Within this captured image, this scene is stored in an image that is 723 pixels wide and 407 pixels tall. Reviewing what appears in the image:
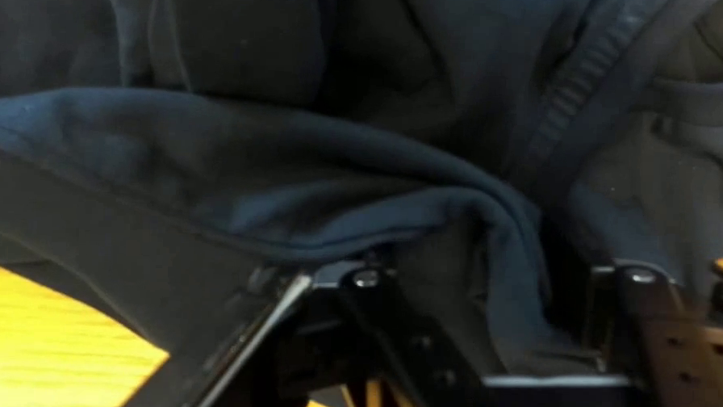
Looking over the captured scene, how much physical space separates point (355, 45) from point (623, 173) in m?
0.09

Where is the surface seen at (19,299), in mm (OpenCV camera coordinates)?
(-111, 31, 195)

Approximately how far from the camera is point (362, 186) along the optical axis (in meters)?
0.15

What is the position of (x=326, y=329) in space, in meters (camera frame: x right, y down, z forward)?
(-0.007, 0.024, 0.113)

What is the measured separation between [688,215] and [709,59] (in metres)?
0.05

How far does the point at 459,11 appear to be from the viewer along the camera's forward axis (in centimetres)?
15.8

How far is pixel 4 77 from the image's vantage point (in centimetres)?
17.8

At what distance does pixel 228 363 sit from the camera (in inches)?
3.87

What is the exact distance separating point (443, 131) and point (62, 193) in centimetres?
10.5

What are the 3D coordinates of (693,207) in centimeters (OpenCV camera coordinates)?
(10.7, 0.1, 18.8)

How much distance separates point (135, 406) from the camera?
89 mm

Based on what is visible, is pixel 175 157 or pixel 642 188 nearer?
pixel 175 157

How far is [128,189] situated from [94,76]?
45 millimetres

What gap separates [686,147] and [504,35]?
7.4cm

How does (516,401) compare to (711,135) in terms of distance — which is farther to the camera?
(711,135)

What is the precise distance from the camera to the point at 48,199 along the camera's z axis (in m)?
0.16

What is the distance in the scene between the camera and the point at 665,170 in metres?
0.19

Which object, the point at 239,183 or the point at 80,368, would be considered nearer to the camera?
the point at 239,183

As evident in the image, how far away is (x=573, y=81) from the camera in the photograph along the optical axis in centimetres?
16.2

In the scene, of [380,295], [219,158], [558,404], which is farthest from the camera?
[219,158]

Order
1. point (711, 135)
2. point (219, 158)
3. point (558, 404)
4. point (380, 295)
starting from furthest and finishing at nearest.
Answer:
point (711, 135)
point (219, 158)
point (380, 295)
point (558, 404)

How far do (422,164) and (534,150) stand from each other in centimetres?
3.8

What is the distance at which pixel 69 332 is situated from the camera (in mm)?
200
